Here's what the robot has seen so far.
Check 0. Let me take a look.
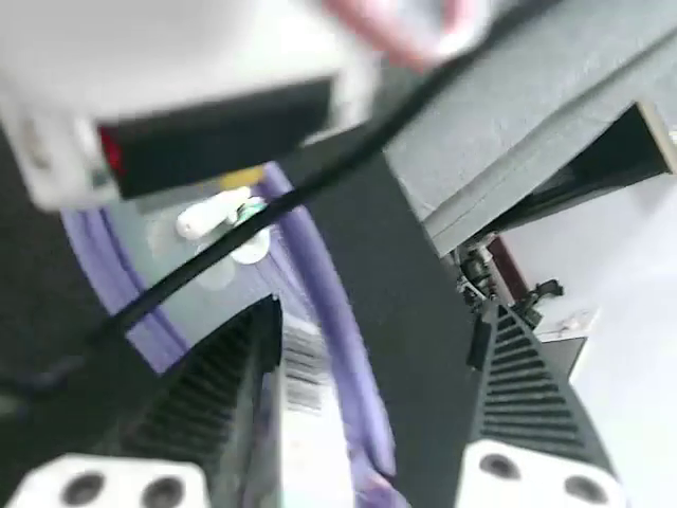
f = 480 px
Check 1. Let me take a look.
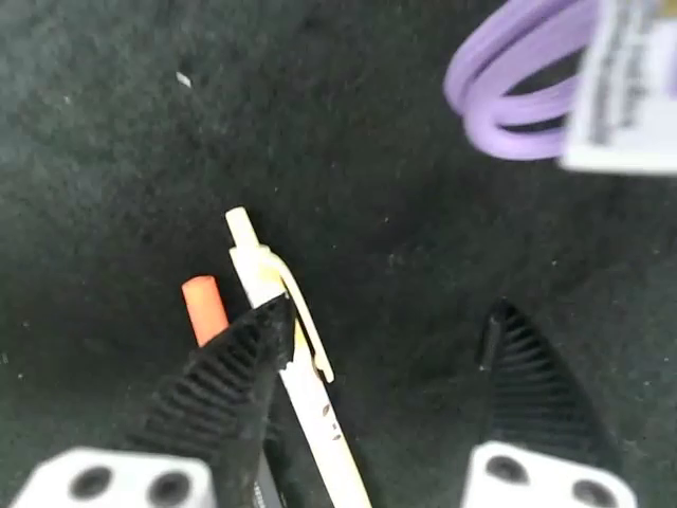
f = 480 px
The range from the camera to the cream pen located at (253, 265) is 139 mm.
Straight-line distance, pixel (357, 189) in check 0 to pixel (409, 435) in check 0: 193 mm.
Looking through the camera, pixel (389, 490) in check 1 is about 163 mm away.
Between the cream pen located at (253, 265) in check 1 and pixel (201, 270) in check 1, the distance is 17 mm.
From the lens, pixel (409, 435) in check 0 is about 342 mm away.
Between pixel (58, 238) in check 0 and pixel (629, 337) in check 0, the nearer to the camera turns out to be pixel (58, 238) in check 0.
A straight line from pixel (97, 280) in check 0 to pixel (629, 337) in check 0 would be 1427 mm long.
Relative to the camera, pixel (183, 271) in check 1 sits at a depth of 145 mm.
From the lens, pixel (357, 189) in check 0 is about 398 mm away.
